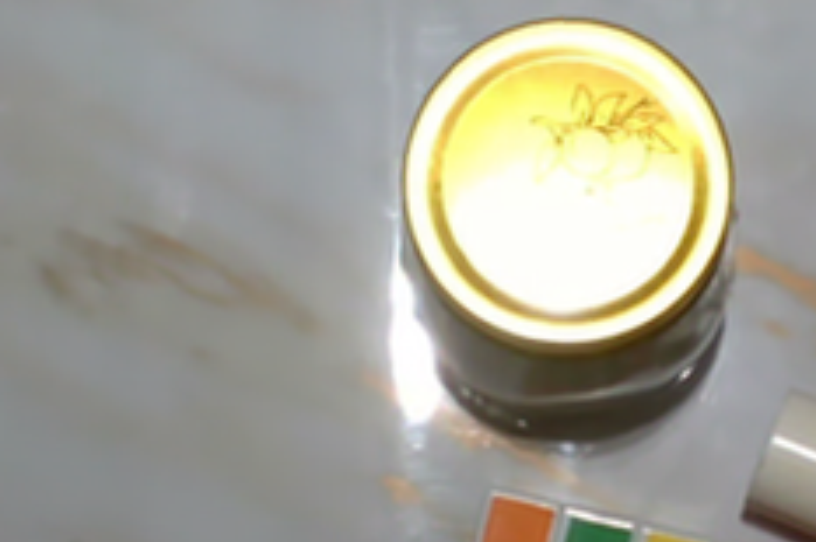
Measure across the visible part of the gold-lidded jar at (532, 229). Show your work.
True span ~ 6.8 cm
Endpoints: (408, 229), (730, 229)
Span in the image = 730 - 408 = 322 px
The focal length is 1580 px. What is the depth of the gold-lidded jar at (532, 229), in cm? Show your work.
Distance = focal length * true span / span in the image = 1580 * 6.8 / 322 = 33.4 cm
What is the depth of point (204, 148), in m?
0.43
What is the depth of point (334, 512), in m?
0.42
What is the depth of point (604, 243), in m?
0.34
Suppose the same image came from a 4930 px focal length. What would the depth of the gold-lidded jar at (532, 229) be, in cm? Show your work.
Distance = focal length * true span / span in the image = 4930 * 6.8 / 322 = 104.1 cm
